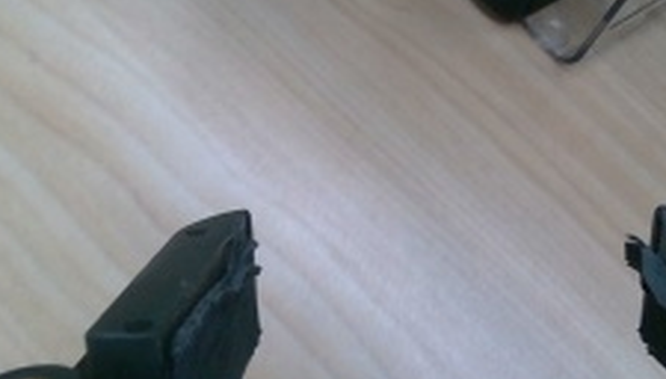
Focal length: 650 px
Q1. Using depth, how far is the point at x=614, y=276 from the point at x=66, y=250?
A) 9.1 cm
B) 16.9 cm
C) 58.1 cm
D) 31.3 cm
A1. B) 16.9 cm

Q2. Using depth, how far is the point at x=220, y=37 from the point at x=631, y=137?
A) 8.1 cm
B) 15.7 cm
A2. B) 15.7 cm

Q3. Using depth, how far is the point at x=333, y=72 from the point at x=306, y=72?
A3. 0.9 cm

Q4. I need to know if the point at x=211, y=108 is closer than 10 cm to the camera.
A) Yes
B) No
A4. B) No

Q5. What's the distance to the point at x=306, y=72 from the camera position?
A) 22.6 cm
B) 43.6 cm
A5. A) 22.6 cm

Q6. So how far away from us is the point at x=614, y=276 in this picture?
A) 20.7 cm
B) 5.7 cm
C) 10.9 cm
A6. A) 20.7 cm

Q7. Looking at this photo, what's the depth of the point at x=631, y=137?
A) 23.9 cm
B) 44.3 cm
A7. A) 23.9 cm

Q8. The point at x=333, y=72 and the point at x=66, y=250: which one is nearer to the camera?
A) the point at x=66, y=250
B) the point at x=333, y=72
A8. A) the point at x=66, y=250

